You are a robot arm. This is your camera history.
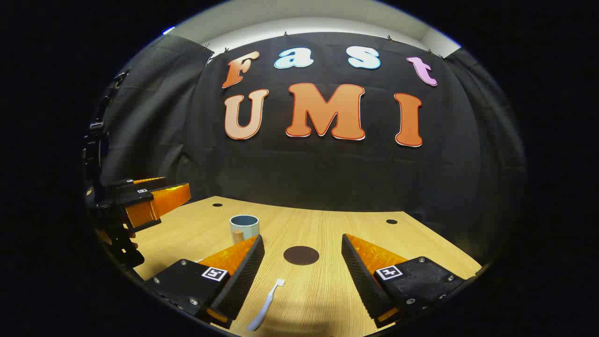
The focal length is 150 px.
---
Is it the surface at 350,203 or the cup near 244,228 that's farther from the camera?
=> The surface at 350,203 is the more distant one.
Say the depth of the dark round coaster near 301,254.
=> I'd say 36.7 cm.
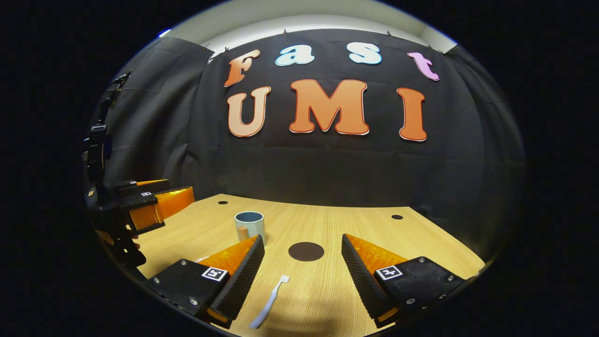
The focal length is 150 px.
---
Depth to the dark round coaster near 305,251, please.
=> Maybe 37.2 cm.
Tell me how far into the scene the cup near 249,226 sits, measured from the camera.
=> Roughly 35.1 cm from the viewpoint.
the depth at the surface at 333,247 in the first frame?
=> Approximately 40.8 cm.
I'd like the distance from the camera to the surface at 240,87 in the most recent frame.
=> About 72.5 cm from the camera.
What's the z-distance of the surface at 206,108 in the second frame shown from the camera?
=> The camera is 78.6 cm from the surface at 206,108 in the second frame shown.
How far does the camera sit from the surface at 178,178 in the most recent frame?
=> It's roughly 77.2 cm from the lens.
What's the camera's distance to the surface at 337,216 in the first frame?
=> Somewhere near 64.2 cm.
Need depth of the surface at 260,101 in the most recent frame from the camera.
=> The depth is 70.1 cm.
